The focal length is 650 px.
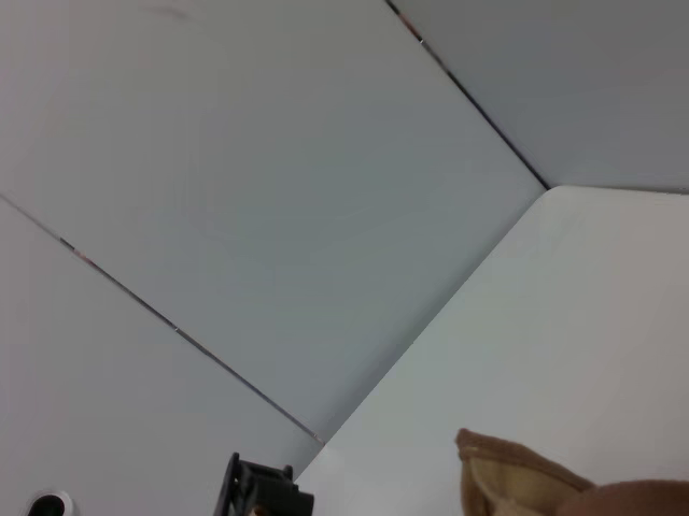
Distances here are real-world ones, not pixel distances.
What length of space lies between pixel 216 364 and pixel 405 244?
0.819ft

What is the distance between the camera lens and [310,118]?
2.252 feet

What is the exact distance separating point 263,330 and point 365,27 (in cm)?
34.2

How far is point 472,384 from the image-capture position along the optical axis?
2.024ft

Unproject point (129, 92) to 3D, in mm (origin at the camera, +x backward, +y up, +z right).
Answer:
(-631, 160, -213)

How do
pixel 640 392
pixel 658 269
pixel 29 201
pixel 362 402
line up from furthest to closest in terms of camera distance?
pixel 362 402
pixel 29 201
pixel 658 269
pixel 640 392

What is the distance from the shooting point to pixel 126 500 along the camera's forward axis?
0.708 metres

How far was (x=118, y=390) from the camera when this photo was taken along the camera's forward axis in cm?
68.5

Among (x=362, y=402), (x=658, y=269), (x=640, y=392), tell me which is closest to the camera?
(x=640, y=392)

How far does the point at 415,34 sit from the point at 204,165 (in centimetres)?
26.4

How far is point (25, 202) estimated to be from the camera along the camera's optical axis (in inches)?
24.57

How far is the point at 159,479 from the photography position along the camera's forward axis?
71.6cm

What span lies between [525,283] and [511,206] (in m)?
0.140

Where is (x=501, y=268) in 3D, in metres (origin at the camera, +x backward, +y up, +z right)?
(-0.722, -0.010, 0.165)

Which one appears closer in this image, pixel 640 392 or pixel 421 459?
pixel 640 392

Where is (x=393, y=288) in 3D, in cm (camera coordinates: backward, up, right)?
(-75.4, -3.4, 4.8)

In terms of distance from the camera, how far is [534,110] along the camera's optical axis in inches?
25.79

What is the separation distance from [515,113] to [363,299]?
261 mm

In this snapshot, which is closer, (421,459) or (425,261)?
(421,459)

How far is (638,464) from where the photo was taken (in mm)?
431

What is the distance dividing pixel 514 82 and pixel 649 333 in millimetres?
277

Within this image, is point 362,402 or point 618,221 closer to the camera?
point 618,221

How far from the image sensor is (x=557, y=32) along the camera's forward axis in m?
0.534
